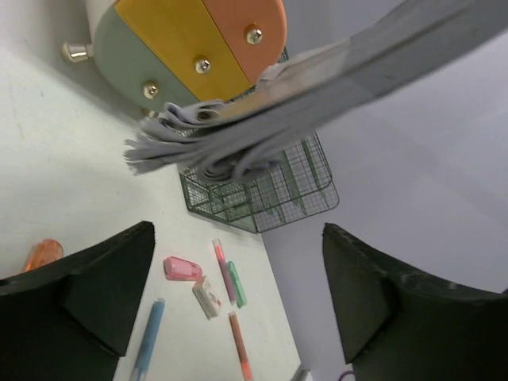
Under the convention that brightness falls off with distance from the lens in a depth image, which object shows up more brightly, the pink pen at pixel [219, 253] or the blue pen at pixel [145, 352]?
the blue pen

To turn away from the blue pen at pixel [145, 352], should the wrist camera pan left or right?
right

